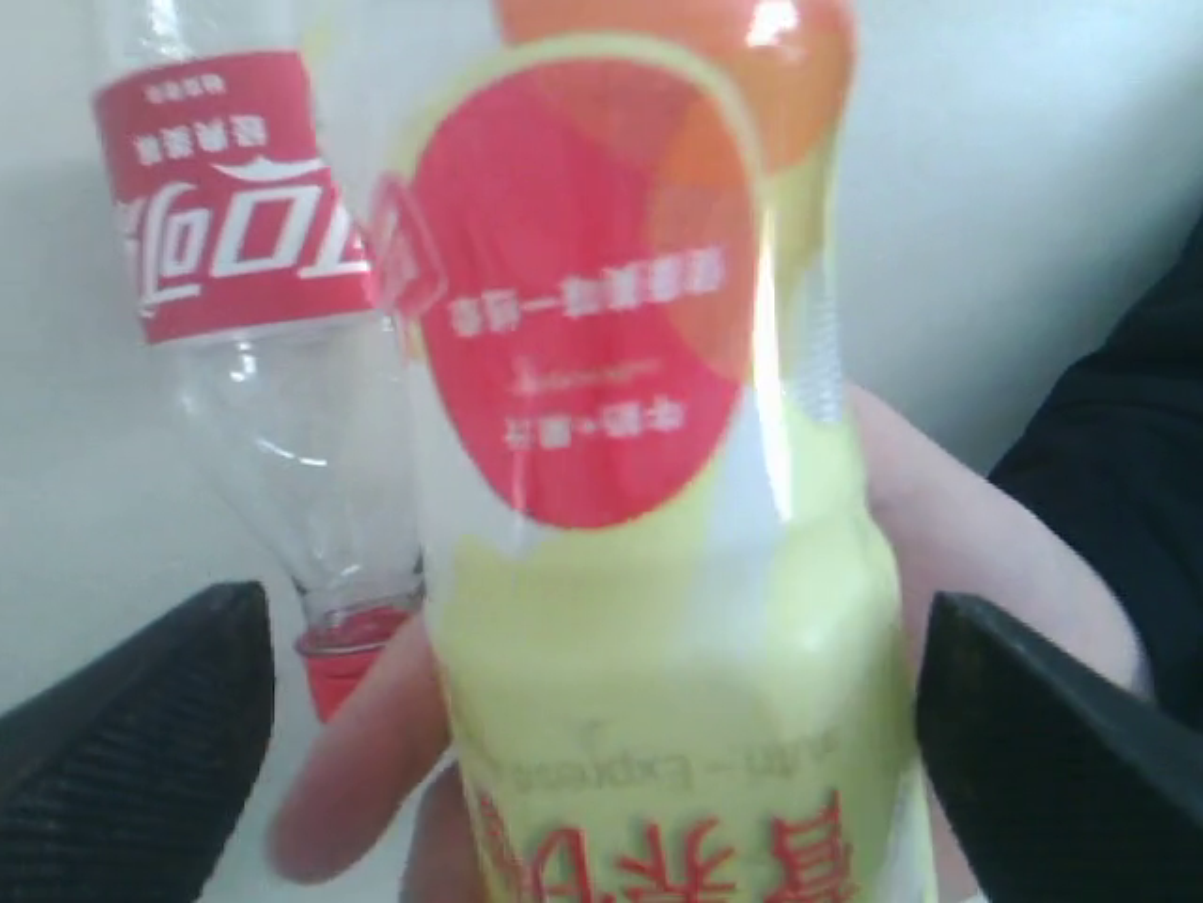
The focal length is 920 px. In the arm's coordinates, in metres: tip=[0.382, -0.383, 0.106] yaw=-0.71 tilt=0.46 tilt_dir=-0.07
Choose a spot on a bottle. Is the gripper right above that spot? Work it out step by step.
Bottle: at (269, 333)
Going straight down, the gripper lands at: (611, 656)
Error right in the image ≈ -0.037 m
Error up in the image ≈ 0.040 m
Image right, in the arm's axes = (cos(yaw), sin(yaw)) = (cos(-0.71), sin(-0.71)) = (0.758, -0.652)
Image up, in the arm's axes = (-sin(yaw), cos(yaw)) = (0.652, 0.758)
Move = error right * image right + error up * image up = -0.037 * (0.758, -0.652) + 0.040 * (0.652, 0.758) = (-0.002, 0.054) m
New position = tip + move = (0.382, -0.383) + (-0.002, 0.054) = (0.380, -0.329) m
Length of the move = sqrt((-0.002)^2 + 0.054^2) = 0.054 m
Lined up (within 0.02 m)? 0.054 >= 0.02, so no
